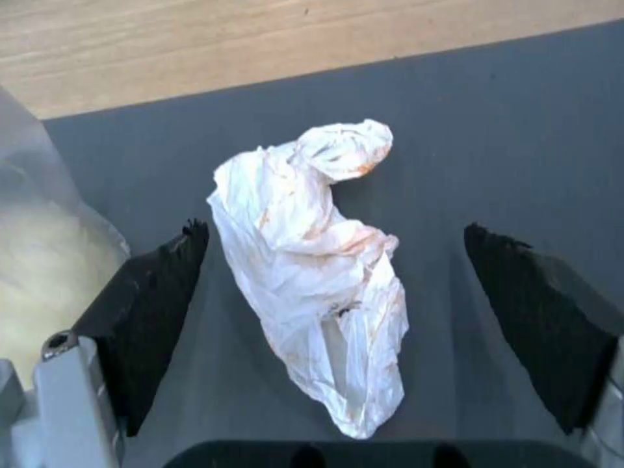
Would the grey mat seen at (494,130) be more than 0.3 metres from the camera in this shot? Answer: No.
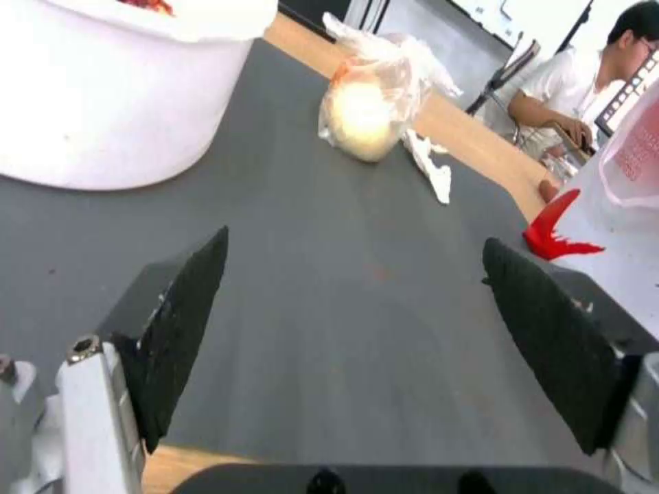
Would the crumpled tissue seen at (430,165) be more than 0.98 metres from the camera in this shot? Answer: No.
